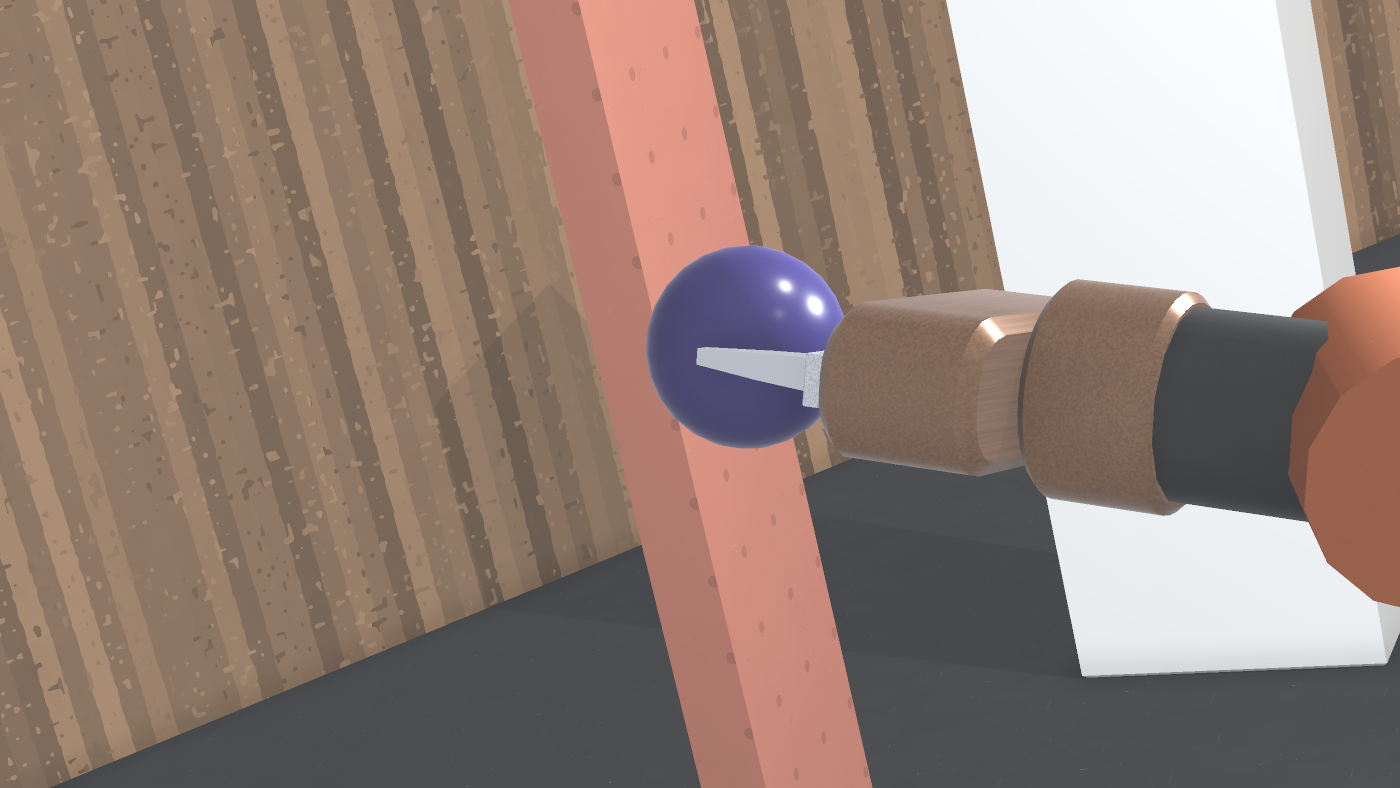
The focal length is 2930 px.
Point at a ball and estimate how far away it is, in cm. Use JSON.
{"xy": [738, 317], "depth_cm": 93.1}
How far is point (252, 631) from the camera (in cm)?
339.4
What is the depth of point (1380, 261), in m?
4.070
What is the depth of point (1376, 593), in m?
0.823
